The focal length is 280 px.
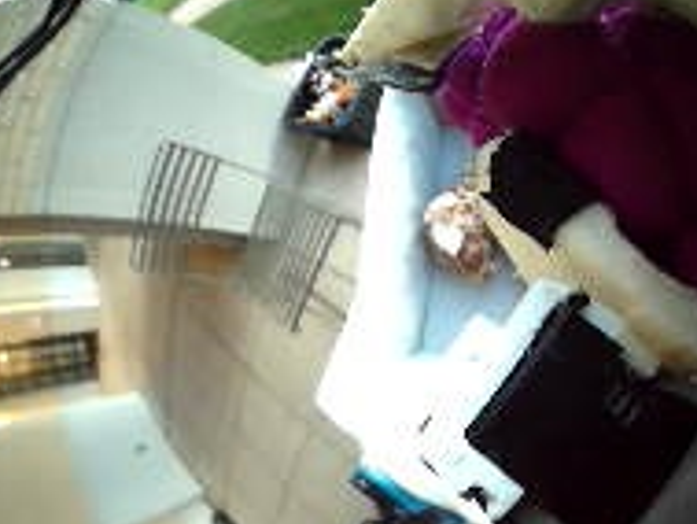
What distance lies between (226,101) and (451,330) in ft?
4.28

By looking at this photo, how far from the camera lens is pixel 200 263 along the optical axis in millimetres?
2132

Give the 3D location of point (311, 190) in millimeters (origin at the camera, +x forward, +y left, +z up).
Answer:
(1507, 195, 387)

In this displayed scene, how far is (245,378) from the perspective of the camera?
1.76 m

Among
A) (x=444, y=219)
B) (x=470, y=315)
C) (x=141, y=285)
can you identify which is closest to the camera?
(x=444, y=219)

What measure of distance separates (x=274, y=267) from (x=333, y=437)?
37.28 inches

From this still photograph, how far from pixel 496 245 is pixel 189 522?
136.43 inches

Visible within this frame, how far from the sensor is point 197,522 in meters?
1.84

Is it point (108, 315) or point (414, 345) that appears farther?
point (108, 315)

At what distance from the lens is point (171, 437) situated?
256.2 centimetres

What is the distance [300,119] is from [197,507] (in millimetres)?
3534

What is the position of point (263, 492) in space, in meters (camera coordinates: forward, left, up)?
(1.606, 0.678, -1.686)

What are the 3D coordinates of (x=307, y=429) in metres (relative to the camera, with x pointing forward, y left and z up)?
(1.413, 0.246, -0.948)

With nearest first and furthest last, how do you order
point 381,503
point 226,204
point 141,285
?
point 381,503, point 226,204, point 141,285

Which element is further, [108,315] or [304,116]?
[108,315]

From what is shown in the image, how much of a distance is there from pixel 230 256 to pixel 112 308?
3887 mm

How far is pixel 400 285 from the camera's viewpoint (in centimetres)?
28.9

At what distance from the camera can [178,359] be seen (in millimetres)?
2380

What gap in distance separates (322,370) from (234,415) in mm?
1014

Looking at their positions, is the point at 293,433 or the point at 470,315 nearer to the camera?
the point at 470,315

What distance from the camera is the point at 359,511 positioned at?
116.7cm

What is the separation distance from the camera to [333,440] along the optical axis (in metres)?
1.31

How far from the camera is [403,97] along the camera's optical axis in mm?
272
